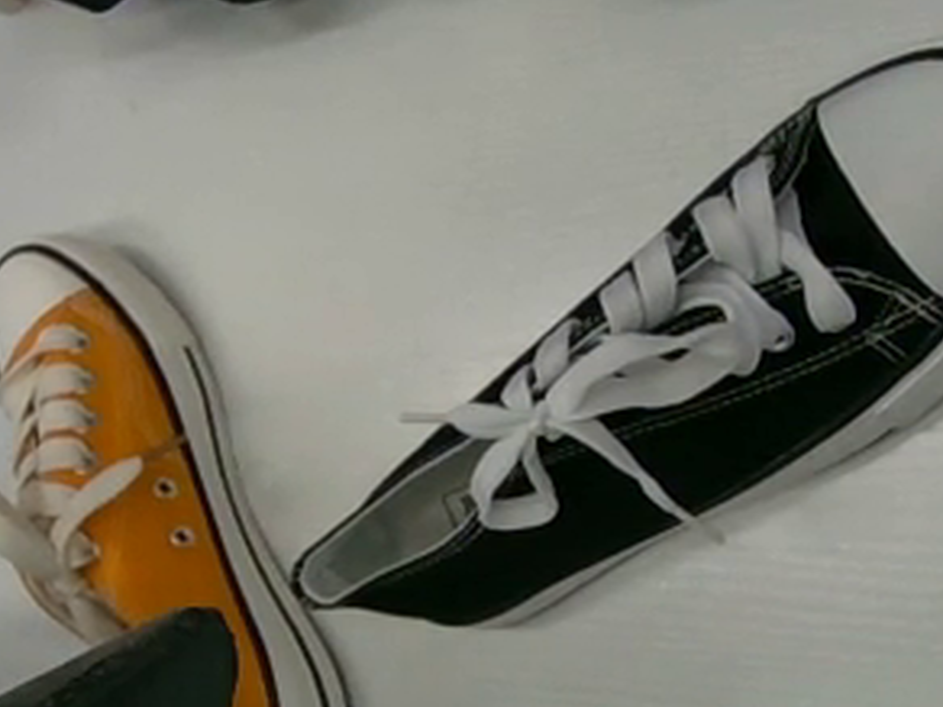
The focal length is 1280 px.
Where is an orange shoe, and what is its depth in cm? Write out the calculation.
Position in the image: (127, 524)
Edge pixels: (28, 586), (242, 495)
Size in pixels = sqrt((242 - 28)^2 + (586 - 495)^2) = 233 px
True size: about 8.6 cm
Depth = focal length * true size / size in pixels = 1280 * 8.6 / 233 = 47.2 cm
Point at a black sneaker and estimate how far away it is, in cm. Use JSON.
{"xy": [860, 259], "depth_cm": 34.1}
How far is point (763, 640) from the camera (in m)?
0.398
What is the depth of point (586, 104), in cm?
43.0
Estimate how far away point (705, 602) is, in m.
0.408
